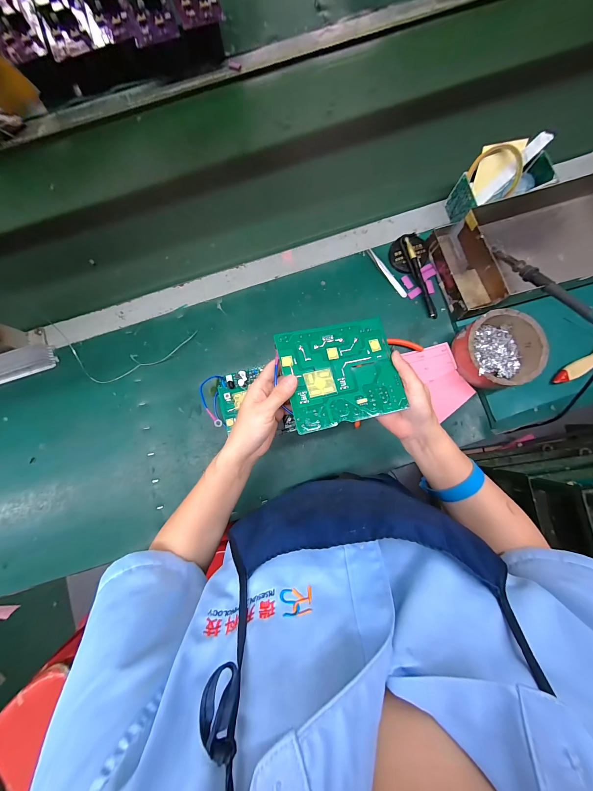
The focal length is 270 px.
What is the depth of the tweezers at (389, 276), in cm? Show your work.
Edge pixels: (367, 249), (406, 297)
Real size parallel to the image plane ~ 11.2 cm
Size in the image = sqrt((406 - 367)**2 + (297 - 249)**2) = 62 px
Depth = focal length * real size / size in the image = 270 * 11.2 / 62 = 48.8 cm
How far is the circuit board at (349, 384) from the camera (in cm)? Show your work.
Edge pixels: (280, 374), (389, 346)
Real size parallel to the image plane ~ 12.7 cm
Size in the image = sqrt((389 - 280)**2 + (374 - 346)**2) = 113 px
Depth = focal length * real size / size in the image = 270 * 12.7 / 113 = 30.3 cm
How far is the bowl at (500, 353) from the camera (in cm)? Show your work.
Edge pixels: (451, 348), (548, 348)
Real size parallel to the image plane ~ 16.2 cm
Size in the image = 548 - 451 = 97 px
Depth = focal length * real size / size in the image = 270 * 16.2 / 97 = 45.1 cm
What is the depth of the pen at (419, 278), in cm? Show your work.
Edge pixels: (405, 235), (433, 318)
Real size parallel to the image plane ~ 15.7 cm
Size in the image = sqrt((433 - 405)**2 + (318 - 235)**2) = 88 px
Depth = focal length * real size / size in the image = 270 * 15.7 / 88 = 48.2 cm
